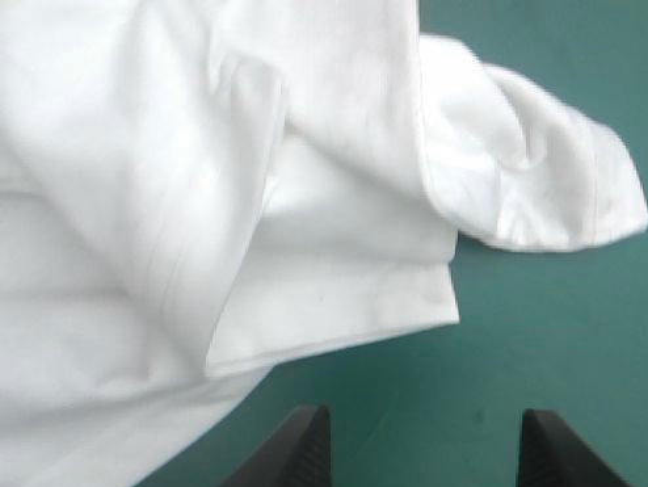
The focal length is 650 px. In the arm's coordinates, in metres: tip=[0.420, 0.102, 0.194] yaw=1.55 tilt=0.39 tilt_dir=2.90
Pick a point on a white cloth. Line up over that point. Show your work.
White cloth: at (240, 130)
Going straight down, the gripper lands at: (394, 378)
Error right in the picture ≈ -0.050 m
Error up in the picture ≈ 0.078 m
Picture right, in the arm's axes = (cos(yaw), sin(yaw)) = (cos(1.55), sin(1.55)) = (0.021, 1.000)
Picture up, in the arm's axes = (-sin(yaw), cos(yaw)) = (-1.000, 0.021)
Move = error right × picture right + error up × picture up = -0.050 × (0.021, 1.000) + 0.078 × (-1.000, 0.021) = (-0.079, -0.048) m
Goal = tip + move = (0.420, 0.102) + (-0.079, -0.048) = (0.341, 0.054) m
Length of the move = √((-0.079)² + (-0.048)²) = 0.092 m
Lined up already (within 0.02 m)? 0.092 ≥ 0.02, so no
